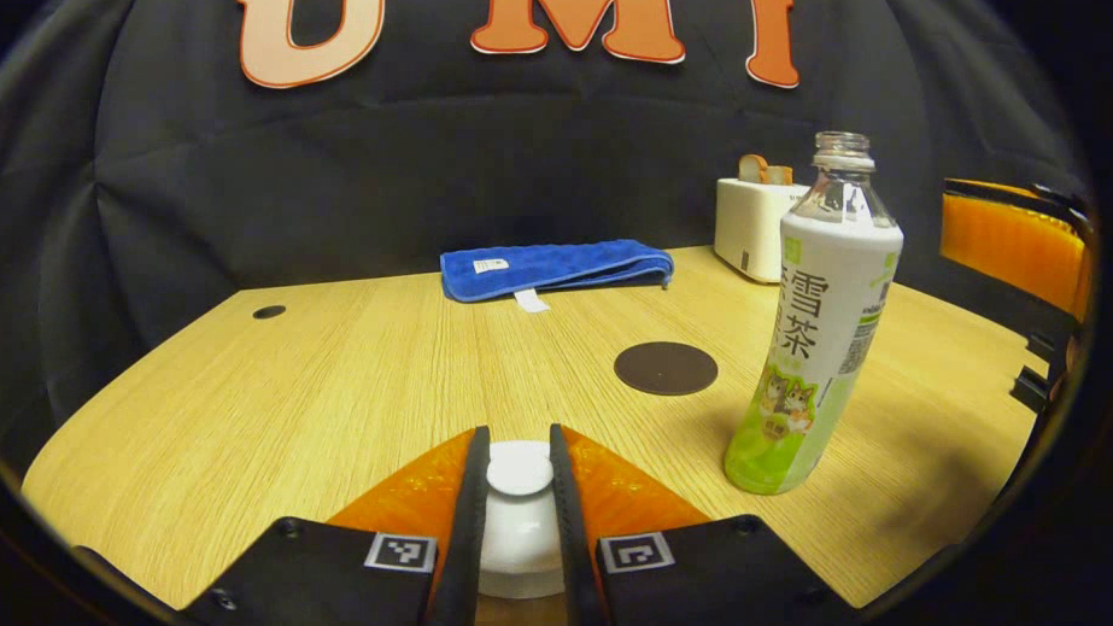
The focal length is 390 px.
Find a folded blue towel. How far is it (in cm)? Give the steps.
Position in the image: (554, 268)
Opposite edges: (443, 277), (670, 258)
Apparent size = √((670 - 443)² + (277 - 258)²) = 228 px
True size ≈ 35.2 cm
Distance = focal length · true size / apparent size = 390 · 35.2 / 228 = 60.2 cm
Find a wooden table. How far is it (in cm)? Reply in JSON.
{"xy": [320, 398], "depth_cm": 30.9}
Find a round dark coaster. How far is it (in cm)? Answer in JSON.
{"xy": [666, 368], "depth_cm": 32.9}
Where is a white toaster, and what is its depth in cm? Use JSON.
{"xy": [751, 223], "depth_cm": 49.1}
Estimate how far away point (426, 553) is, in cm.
6.2
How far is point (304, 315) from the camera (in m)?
0.515
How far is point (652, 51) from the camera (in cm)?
53.1
